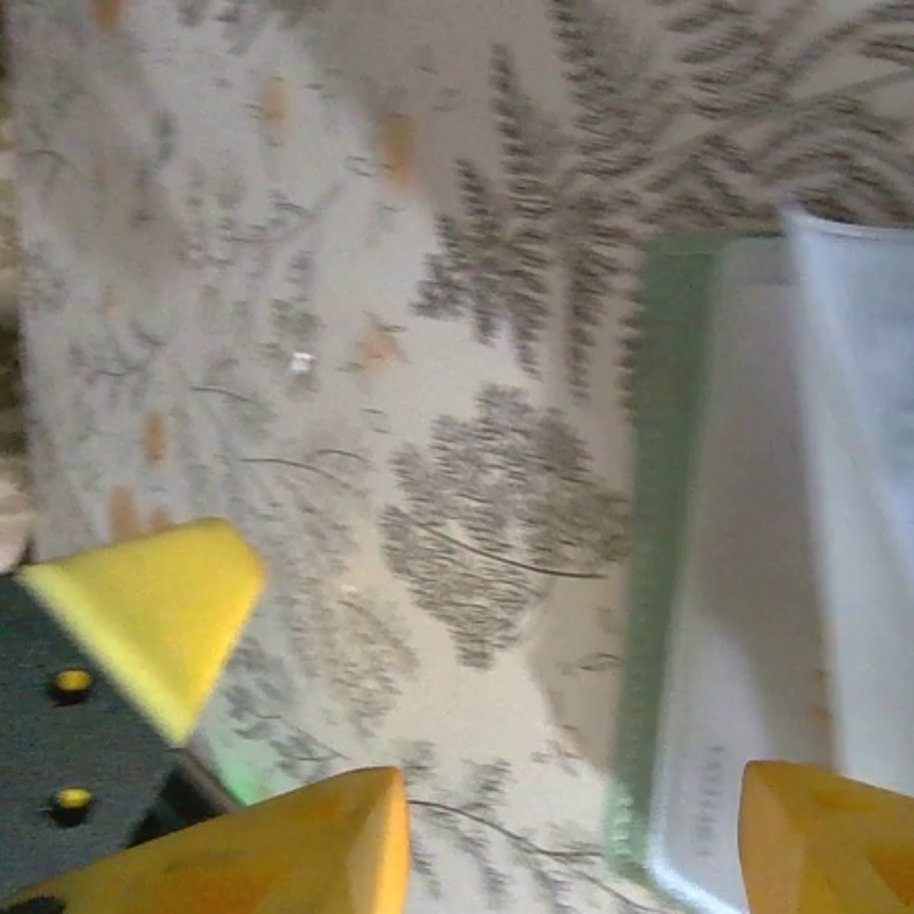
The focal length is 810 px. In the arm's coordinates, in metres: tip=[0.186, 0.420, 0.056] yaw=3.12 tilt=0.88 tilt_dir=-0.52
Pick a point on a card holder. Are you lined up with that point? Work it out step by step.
Card holder: at (726, 626)
Where the gripper would land, going straight down: (771, 720)
Error right in the image ≈ -0.008 m
Error up in the image ≈ 0.014 m
Image right, in the arm's axes = (cos(yaw), sin(yaw)) = (cos(3.12), sin(3.12)) = (-1.000, 0.022)
Image up, in the arm's axes = (-sin(yaw), cos(yaw)) = (-0.022, -1.000)
Move = error right × image right + error up × image up = -0.008 × (-1.000, 0.022) + 0.014 × (-0.022, -1.000) = (0.008, -0.014) m
Target = tip + move = (0.186, 0.420) + (0.008, -0.014) = (0.194, 0.406) m
Length of the move = √(0.008² + (-0.014)²) = 0.016 m
Lined up (within 0.02 m)? 0.016 < 0.02, so yes
